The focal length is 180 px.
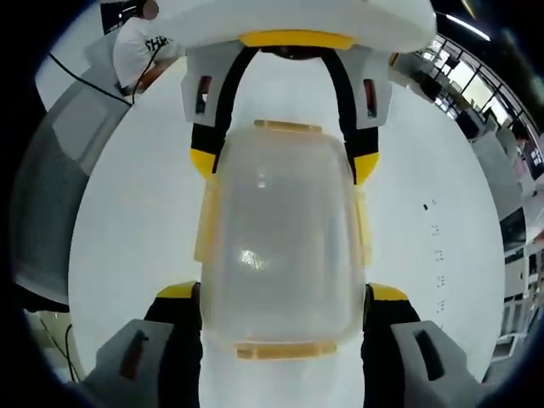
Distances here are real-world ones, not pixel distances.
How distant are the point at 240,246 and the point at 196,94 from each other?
0.12 meters

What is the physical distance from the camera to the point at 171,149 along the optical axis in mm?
217

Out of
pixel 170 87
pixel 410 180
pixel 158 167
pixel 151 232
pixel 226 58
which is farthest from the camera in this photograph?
pixel 170 87

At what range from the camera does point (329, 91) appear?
0.31 meters

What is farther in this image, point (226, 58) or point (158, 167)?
point (158, 167)

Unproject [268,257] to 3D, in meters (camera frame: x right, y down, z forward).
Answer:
(-0.009, 0.043, 0.150)

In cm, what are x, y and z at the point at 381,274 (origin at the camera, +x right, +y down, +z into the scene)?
(12.2, 8.1, 17.9)

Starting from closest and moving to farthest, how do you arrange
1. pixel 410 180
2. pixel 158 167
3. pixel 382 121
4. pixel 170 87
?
pixel 382 121 → pixel 158 167 → pixel 410 180 → pixel 170 87

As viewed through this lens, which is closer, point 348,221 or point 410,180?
point 348,221

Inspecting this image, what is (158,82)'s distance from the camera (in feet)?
0.99

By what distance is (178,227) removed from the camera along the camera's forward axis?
0.18 metres

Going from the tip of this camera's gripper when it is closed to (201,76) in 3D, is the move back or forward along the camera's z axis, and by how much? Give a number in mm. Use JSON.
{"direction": "back", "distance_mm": 56}

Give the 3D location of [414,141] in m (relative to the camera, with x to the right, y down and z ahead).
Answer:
(0.297, -0.144, 0.292)

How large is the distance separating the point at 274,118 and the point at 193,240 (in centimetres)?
20.9

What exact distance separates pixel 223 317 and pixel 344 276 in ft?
0.36

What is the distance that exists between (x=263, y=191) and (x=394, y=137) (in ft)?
0.96

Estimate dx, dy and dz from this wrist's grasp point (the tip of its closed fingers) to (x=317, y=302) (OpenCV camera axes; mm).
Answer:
(21, 25, 7)

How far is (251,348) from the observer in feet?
0.38

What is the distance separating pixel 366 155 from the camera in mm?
115

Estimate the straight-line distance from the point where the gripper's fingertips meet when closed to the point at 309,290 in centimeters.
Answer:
2.4

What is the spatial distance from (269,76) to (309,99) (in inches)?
4.60

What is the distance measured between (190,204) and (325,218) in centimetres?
14.7

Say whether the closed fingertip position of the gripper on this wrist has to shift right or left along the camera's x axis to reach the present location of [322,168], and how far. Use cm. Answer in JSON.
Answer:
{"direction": "right", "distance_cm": 3.5}

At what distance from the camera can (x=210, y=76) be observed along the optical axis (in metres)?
0.07

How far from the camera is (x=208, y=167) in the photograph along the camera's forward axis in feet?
0.42

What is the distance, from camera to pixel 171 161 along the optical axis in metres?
0.21

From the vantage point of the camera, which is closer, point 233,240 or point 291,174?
point 233,240
